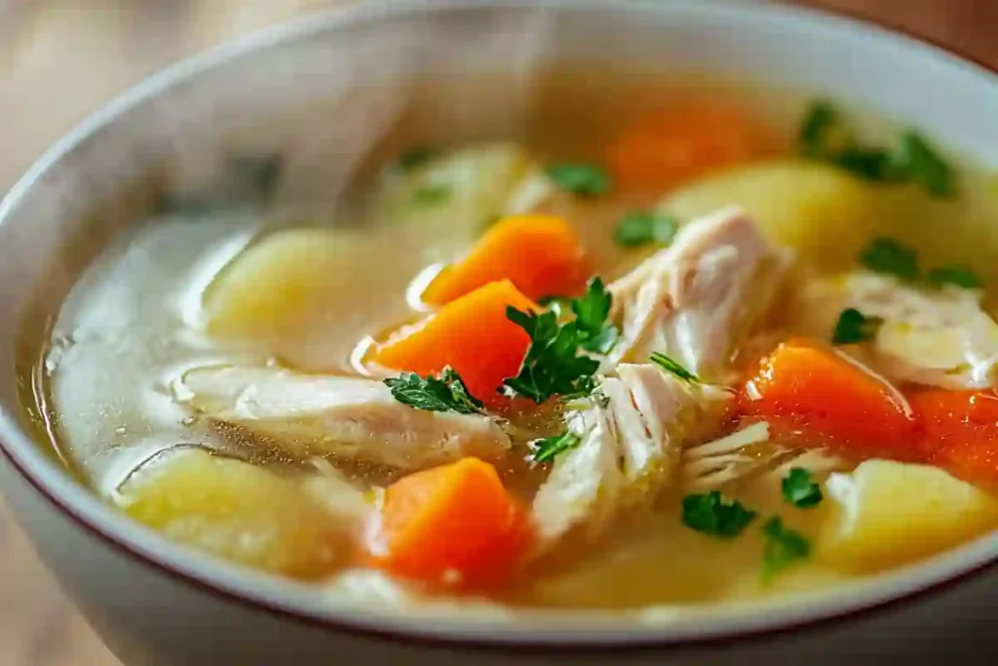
* **the soup ingredient seen at (x=337, y=416) distance from viewpoint (cm):** 29.9
* **nearest to cam (the spot at (x=766, y=58)|the carrot chunk seen at (x=831, y=403)):** carrot chunk seen at (x=831, y=403)
* **the fresh green herb garnish seen at (x=563, y=346) range from camera (cm):** 30.0
* **nearer of the potato chunk seen at (x=238, y=513) and the spot at (x=839, y=100):** potato chunk seen at (x=238, y=513)
* **line length the potato chunk seen at (x=238, y=513) to the carrot chunk seen at (x=831, y=403) (cm):** 9.6
